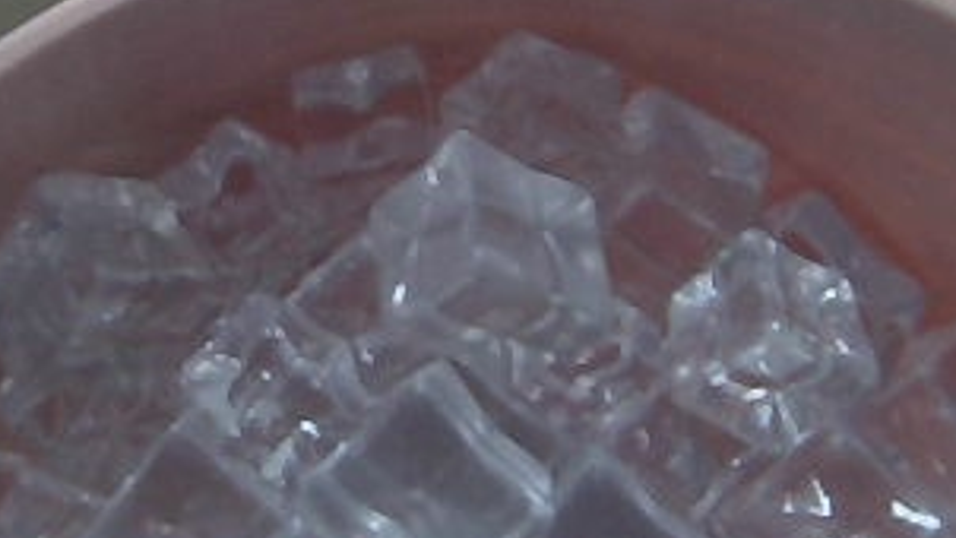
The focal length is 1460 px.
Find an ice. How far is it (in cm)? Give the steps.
Position in the image: (767, 349)
Endpoints: (697, 411), (843, 275)
Apparent size = sqrt((843 - 697)**2 + (411 - 275)**2) = 200 px
Physical size ~ 2.5 cm
Distance = focal length * physical size / apparent size = 1460 * 2.5 / 200 = 18.2 cm
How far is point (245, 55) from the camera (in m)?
0.19
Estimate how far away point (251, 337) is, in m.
0.20
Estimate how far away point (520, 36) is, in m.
0.19
